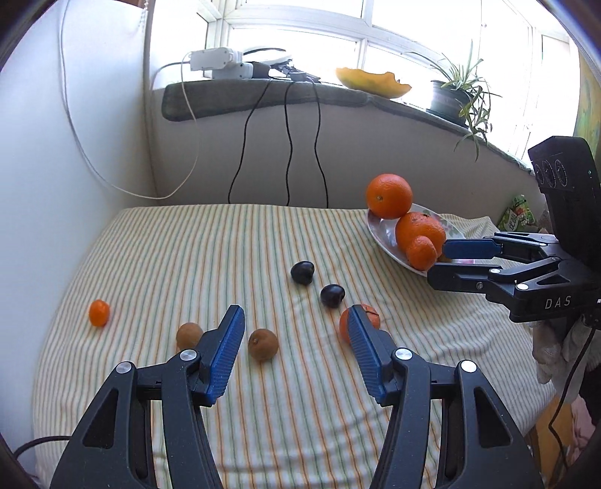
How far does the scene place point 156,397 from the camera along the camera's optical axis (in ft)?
0.200

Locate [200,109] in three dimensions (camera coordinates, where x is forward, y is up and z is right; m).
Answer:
(0.361, 0.273, -0.185)

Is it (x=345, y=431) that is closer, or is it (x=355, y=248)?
(x=345, y=431)

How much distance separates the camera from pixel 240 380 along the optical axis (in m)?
0.157

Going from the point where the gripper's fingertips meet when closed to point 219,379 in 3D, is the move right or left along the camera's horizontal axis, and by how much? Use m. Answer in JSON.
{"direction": "left", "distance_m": 0.029}

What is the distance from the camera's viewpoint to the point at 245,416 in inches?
5.33

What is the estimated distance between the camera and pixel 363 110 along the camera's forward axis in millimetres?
402

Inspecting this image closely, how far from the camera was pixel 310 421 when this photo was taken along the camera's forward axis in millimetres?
138

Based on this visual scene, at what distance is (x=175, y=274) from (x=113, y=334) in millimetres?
99

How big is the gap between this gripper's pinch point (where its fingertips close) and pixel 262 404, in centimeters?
8.6

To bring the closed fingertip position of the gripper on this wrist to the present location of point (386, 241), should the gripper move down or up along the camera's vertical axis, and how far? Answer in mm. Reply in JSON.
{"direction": "up", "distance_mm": 47}

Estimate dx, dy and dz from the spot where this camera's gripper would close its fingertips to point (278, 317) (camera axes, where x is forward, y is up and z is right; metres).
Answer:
(0.079, -0.028, -0.016)

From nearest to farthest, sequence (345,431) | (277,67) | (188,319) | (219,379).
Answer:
(219,379) → (345,431) → (188,319) → (277,67)

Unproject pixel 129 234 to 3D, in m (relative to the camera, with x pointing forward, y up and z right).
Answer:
(0.269, 0.024, -0.239)

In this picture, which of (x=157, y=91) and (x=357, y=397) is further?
(x=157, y=91)

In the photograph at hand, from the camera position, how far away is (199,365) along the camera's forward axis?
0.074 m

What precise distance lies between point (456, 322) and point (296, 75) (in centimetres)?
52.4

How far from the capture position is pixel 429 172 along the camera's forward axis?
0.510 meters

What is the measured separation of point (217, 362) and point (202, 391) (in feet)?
0.044

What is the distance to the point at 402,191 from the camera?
269mm

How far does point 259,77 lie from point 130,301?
18.48 inches

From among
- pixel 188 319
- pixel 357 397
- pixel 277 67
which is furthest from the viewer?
pixel 277 67

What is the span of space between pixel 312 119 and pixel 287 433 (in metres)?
0.475

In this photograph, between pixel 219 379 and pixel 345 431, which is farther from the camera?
pixel 345 431

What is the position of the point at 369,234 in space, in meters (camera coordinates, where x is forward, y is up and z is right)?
(0.325, 0.023, 0.106)

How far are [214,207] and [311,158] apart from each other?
0.234 meters

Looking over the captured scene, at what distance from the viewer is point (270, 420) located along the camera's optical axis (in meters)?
0.136
